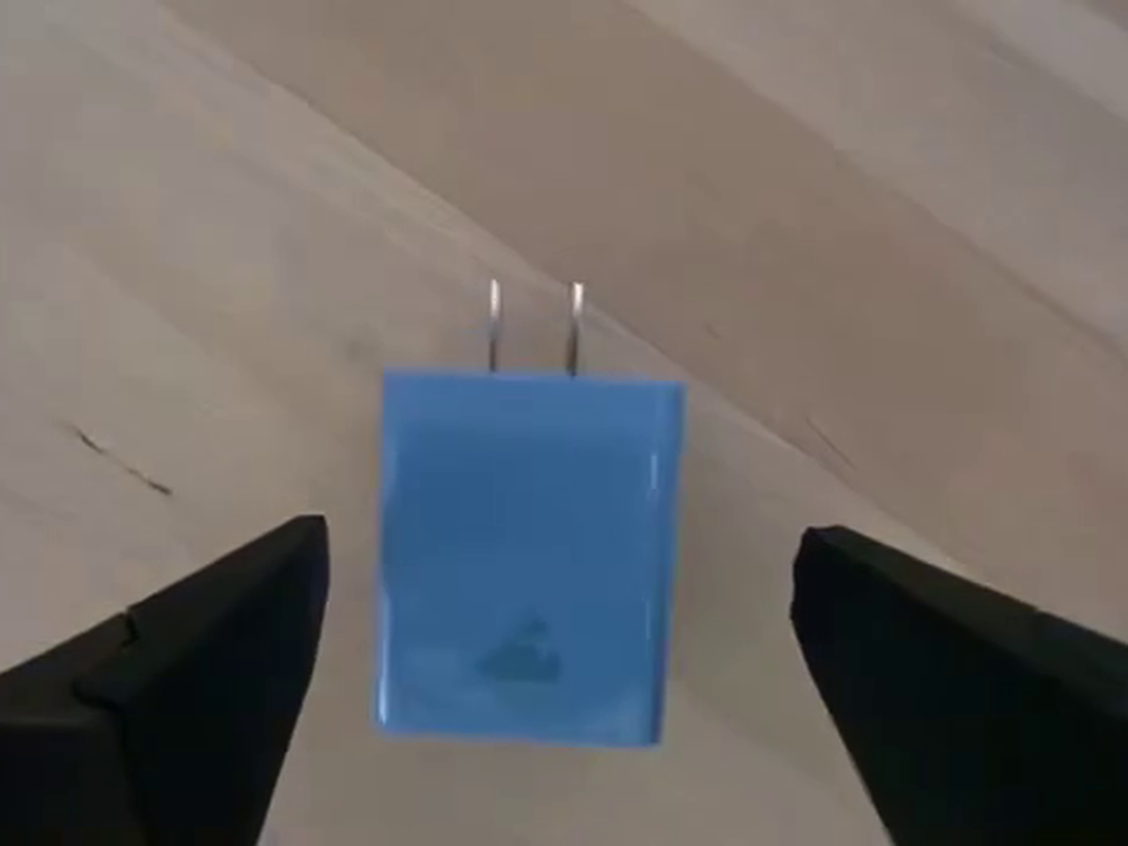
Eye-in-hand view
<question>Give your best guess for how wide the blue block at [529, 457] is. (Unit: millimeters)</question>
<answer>Somewhere near 44mm.</answer>
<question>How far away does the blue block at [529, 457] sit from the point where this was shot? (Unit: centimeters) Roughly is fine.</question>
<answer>11cm.</answer>
